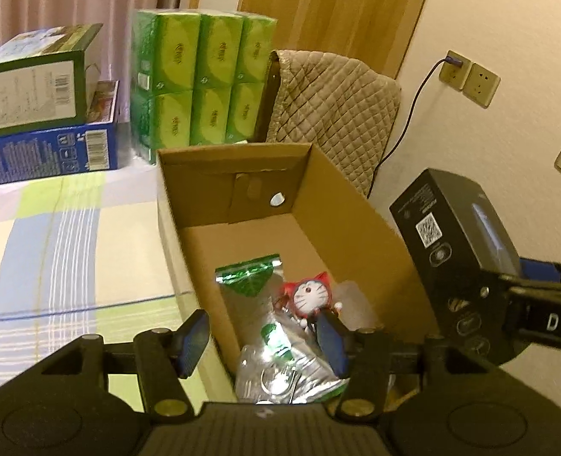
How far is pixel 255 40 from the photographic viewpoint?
50.4 cm

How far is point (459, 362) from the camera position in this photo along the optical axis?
7.6 centimetres

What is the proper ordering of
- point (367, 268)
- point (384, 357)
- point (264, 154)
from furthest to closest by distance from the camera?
point (264, 154) → point (367, 268) → point (384, 357)

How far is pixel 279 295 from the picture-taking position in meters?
0.345

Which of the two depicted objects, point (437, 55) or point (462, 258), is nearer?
point (462, 258)

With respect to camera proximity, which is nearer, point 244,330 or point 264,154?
point 244,330

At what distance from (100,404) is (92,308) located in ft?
1.037

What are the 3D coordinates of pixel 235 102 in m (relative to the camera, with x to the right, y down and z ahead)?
(-0.084, -0.241, 0.575)

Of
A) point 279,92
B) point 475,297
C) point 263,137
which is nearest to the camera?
point 475,297

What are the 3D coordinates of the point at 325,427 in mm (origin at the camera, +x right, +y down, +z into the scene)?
(10, 39, 54)

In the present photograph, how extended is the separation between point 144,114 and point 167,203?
11.20 inches

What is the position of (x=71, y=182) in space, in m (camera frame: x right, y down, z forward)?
(-0.344, -0.078, 0.441)

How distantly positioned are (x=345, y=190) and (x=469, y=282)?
24.9 cm

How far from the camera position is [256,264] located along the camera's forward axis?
37.9 centimetres

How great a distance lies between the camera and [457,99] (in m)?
0.674

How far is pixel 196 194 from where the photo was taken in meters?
0.402

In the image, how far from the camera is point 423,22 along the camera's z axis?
0.695 meters

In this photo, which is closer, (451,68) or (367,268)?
(367,268)

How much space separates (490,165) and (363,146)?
1.200 feet

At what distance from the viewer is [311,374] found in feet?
0.900

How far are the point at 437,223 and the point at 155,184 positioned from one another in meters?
0.439

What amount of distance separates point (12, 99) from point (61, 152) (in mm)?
130

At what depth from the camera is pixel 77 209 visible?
406 mm
